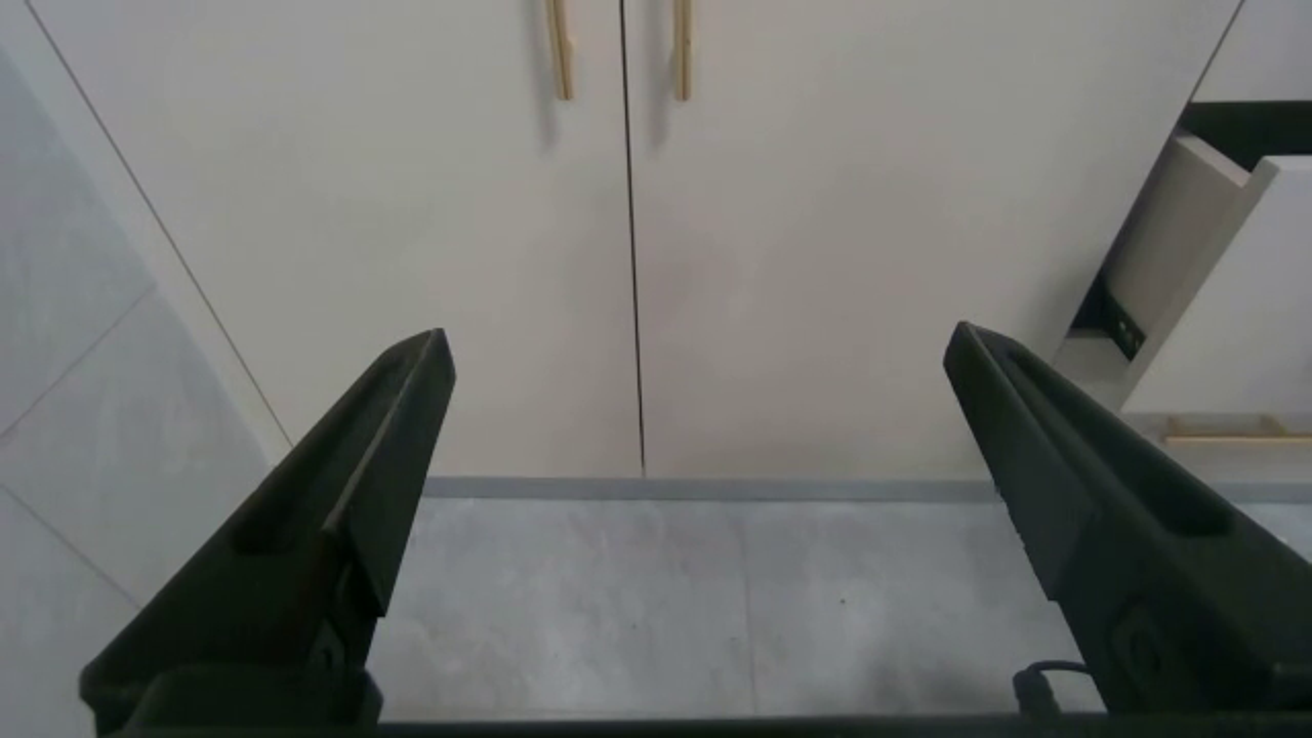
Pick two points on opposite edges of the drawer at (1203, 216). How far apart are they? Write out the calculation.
True size ≈ 24.1 cm
Endpoints: (1203, 105), (1203, 413)
Apparent size = 413 − 105 = 308 px
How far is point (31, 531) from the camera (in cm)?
47.5
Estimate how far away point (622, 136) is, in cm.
48.5
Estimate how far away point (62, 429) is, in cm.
49.6
